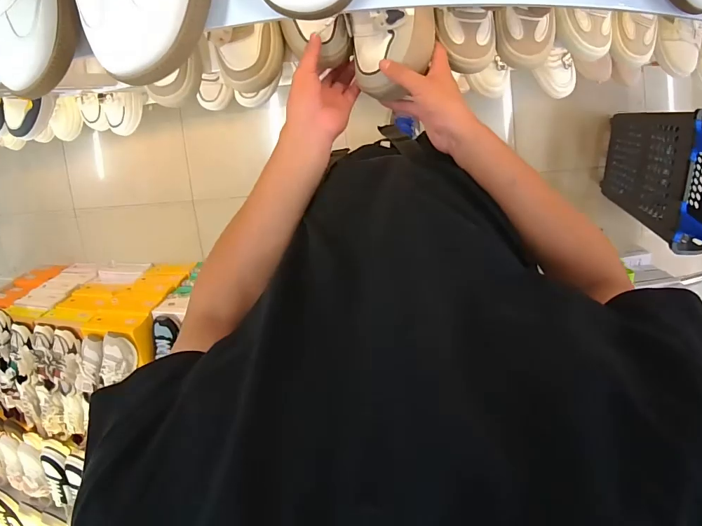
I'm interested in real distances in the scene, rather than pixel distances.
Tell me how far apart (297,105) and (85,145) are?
1.44m

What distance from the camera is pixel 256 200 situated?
1.538 feet

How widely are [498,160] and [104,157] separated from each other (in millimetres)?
1565

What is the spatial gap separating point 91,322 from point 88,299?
0.593 ft

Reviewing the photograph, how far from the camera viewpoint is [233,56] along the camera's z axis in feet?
1.65

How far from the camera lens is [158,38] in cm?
22.0

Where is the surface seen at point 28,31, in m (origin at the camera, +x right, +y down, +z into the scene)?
(-0.227, -0.150, 0.208)

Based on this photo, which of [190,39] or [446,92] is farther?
[446,92]

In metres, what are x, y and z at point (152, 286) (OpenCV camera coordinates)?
(-0.689, 0.103, 1.415)

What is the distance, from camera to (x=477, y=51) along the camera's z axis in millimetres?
499

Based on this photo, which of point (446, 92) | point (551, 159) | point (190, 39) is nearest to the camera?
point (190, 39)

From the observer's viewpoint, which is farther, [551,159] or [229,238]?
[551,159]

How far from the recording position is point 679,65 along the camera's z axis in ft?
1.64

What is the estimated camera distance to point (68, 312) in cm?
123.7

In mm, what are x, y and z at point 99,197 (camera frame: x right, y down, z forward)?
(-1036, -234, 1563)

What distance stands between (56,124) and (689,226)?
1.64 metres

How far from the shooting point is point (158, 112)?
4.553 feet

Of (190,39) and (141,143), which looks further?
(141,143)

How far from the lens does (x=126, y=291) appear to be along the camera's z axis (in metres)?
1.37

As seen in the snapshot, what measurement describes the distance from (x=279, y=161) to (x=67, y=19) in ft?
0.92

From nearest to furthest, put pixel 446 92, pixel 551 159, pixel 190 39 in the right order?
pixel 190 39
pixel 446 92
pixel 551 159

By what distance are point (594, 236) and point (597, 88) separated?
131.1cm

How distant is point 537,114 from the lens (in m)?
1.35
